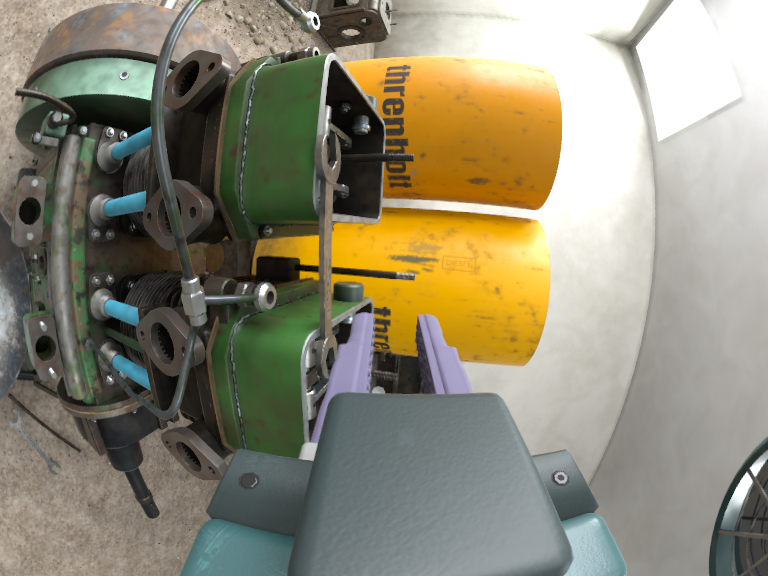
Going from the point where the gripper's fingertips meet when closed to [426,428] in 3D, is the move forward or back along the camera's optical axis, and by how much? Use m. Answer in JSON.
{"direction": "back", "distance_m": 0.127}

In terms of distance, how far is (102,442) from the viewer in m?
0.248

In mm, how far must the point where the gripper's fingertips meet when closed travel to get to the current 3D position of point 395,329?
655

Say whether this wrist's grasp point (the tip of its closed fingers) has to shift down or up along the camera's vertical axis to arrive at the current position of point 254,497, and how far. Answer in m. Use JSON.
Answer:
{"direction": "down", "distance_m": 0.019}

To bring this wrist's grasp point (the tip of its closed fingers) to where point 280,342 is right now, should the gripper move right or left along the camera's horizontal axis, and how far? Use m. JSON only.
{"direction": "left", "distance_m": 0.077}

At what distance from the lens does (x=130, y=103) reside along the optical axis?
219mm

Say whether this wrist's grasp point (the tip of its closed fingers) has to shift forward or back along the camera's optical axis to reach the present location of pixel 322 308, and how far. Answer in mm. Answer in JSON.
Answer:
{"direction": "forward", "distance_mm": 37}

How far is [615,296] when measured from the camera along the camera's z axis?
212.3cm

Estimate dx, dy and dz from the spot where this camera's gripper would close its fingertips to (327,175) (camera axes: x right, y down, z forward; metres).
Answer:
(-0.043, -0.096, 0.014)

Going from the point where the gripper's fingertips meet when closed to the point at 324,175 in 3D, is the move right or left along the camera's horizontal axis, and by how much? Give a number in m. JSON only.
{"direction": "left", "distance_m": 0.045}

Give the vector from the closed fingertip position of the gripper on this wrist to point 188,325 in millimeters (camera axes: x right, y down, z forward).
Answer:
(-151, 5, 16)

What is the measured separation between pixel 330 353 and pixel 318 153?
0.150 m

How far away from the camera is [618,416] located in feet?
7.200

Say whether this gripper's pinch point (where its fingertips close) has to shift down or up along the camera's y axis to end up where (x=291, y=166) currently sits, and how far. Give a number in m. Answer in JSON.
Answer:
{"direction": "up", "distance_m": 0.103}

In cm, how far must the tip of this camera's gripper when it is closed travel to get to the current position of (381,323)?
65.2

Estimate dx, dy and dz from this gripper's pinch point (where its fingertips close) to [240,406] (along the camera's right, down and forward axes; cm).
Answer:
(-12.1, 7.2, 3.5)

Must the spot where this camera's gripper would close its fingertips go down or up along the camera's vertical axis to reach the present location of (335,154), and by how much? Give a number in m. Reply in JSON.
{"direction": "up", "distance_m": 0.117}

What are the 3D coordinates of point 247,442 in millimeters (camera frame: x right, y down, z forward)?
(-116, 131, 208)

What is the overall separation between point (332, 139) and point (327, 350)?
15.3cm
